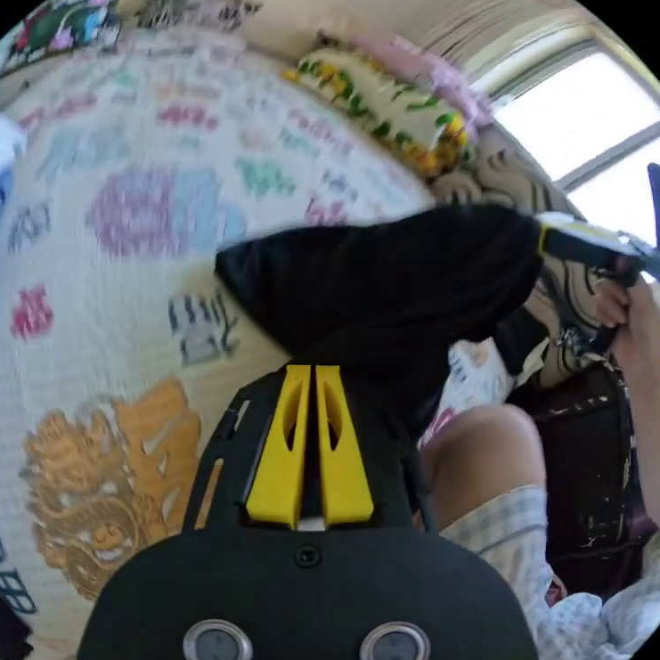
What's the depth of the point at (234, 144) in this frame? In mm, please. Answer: That's 355 mm.
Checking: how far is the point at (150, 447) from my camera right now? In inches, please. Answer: Depth: 6.0 in.
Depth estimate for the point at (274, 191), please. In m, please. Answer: Depth: 0.352 m.
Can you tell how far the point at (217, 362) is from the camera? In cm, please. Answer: About 21.2 cm from the camera.
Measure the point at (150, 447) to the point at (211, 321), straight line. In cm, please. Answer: Just about 12.6 cm.
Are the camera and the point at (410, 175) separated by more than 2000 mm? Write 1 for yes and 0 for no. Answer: 0
